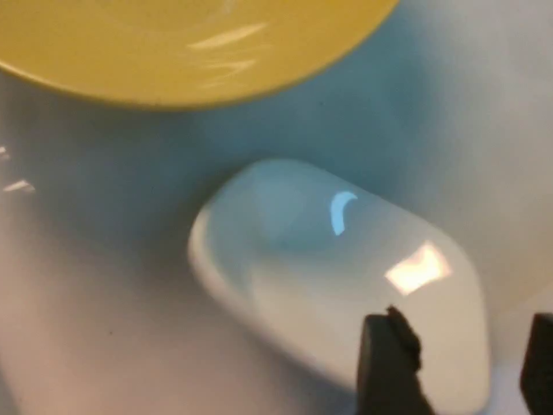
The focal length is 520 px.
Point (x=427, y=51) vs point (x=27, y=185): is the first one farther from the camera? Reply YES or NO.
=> YES
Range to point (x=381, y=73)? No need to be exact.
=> 296 millimeters
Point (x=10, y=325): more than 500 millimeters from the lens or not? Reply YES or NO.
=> NO
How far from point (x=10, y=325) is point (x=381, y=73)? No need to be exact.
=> 229 millimeters
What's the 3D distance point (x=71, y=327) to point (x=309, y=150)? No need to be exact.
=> 145 millimeters
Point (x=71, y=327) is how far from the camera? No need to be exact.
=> 237 millimeters
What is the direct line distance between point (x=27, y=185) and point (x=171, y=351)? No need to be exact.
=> 105 millimeters
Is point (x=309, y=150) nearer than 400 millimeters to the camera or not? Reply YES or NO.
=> YES
